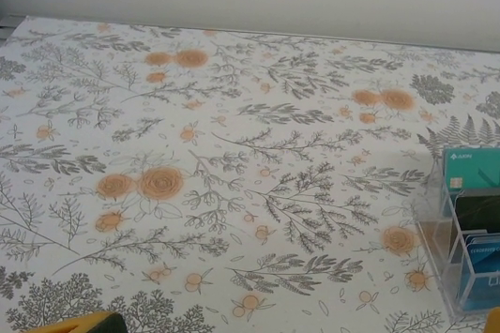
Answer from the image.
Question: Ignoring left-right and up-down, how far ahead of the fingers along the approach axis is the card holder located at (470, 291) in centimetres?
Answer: About 15 centimeters

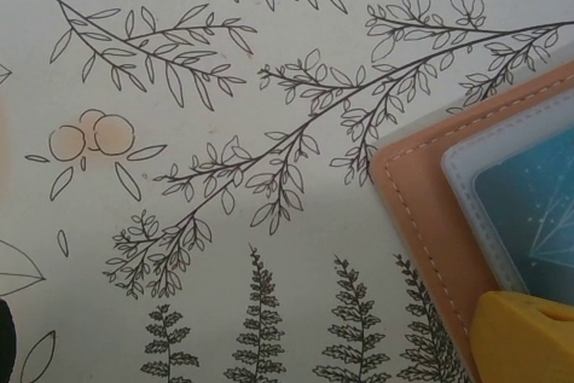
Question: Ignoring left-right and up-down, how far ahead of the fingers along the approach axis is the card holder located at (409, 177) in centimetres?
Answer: About 2 centimeters

